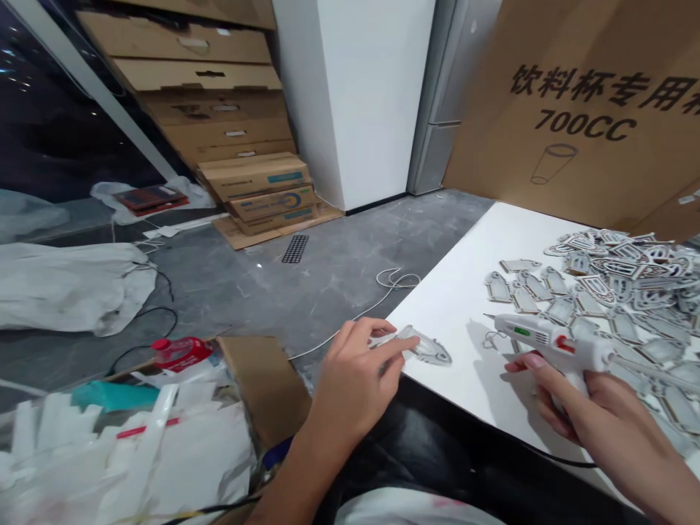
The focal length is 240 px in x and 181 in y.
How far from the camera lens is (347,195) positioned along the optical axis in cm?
161.7

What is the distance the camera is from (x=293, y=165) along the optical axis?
4.336 ft

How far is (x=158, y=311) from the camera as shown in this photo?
1226mm

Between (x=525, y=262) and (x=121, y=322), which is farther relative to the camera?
(x=121, y=322)

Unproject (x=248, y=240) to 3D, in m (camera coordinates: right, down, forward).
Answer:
(-0.610, -0.179, 1.576)

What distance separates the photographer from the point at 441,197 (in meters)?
1.944

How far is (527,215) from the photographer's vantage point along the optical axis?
20.63 inches

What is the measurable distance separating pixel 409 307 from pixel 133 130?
1.785 metres

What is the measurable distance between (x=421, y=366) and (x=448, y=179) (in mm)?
614

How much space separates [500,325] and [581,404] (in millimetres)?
109

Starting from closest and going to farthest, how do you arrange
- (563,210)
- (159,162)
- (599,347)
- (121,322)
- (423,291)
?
(599,347) → (423,291) → (563,210) → (121,322) → (159,162)

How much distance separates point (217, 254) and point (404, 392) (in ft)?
4.654

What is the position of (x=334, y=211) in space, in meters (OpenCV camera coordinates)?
(-0.102, -0.492, 1.737)

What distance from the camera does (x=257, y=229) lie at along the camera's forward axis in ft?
5.074

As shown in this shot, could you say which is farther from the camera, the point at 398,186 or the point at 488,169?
the point at 398,186

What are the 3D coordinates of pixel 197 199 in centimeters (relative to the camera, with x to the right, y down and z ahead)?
(-87.7, -49.5, 155.1)

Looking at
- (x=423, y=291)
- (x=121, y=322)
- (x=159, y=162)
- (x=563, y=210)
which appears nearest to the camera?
(x=423, y=291)

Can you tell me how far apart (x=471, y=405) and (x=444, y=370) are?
50mm

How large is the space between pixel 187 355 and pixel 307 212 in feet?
3.875

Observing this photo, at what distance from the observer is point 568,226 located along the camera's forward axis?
0.478 metres

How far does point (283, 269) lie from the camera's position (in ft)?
4.475

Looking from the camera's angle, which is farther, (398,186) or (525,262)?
(398,186)

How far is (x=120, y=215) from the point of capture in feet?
4.792
